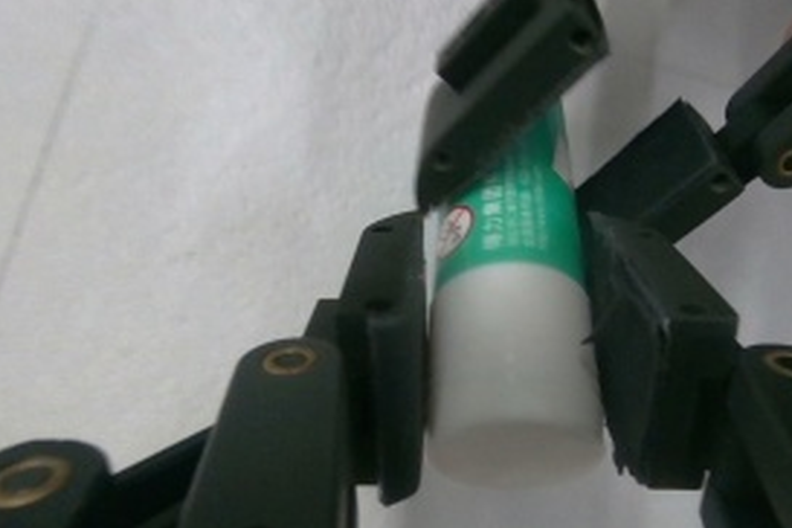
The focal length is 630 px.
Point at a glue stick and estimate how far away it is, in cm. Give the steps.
Location: (512, 364)
Opposite edges: (499, 164), (516, 485)
Apparent size = √((516 - 499)² + (485 - 164)²) = 321 px
Real size ≈ 4.9 cm
Depth = focal length × real size / apparent size = 630 × 4.9 / 321 = 9.6 cm
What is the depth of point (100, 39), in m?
0.15
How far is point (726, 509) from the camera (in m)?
0.08
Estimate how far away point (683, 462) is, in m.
0.08
